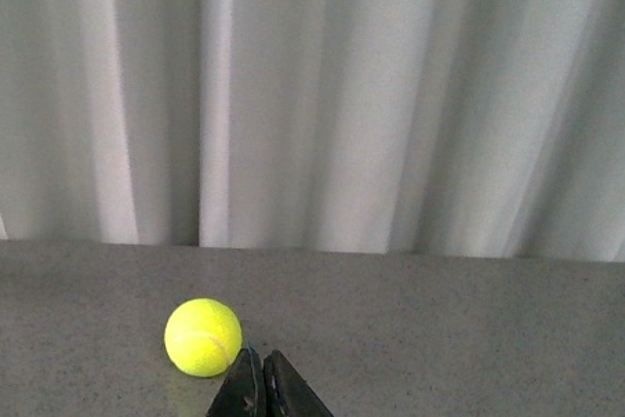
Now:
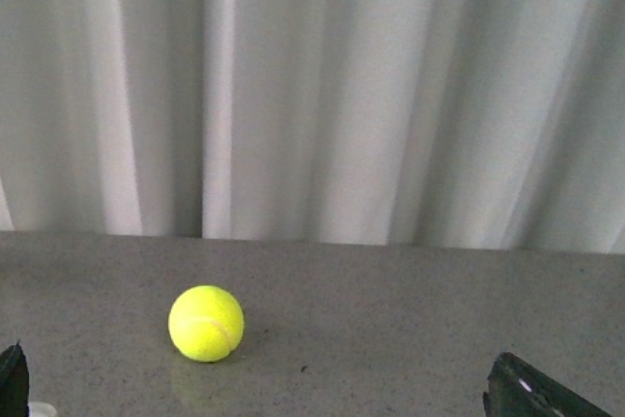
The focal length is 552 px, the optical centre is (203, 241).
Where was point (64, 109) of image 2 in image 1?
[58, 116]
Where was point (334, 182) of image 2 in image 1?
[333, 190]
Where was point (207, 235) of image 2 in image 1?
[204, 243]
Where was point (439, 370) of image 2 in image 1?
[441, 385]
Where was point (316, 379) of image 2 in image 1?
[316, 394]
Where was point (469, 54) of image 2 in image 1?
[471, 60]
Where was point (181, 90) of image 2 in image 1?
[177, 96]
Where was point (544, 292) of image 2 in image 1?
[547, 302]
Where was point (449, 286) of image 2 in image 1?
[450, 296]
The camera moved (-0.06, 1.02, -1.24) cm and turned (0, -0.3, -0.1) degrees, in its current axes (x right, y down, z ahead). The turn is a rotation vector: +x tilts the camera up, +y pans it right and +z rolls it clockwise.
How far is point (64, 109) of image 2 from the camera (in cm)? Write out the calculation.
In image 1: (58, 116)
Lens distortion: small
Without the rotation = (58, 116) rotated by (0, 0.3, 0.1) degrees = (61, 116)
Shift in y = 116 − 109 = 7 px, too small to triangulate
Estimated depth ≈ 66.5 cm
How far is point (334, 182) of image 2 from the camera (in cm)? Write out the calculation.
In image 1: (333, 190)
Lens distortion: small
Without the rotation = (333, 190) rotated by (0, 0.3, 0.1) degrees = (336, 190)
Shift in y = 190 − 182 = 8 px, too small to triangulate
Estimated depth ≈ 67.8 cm
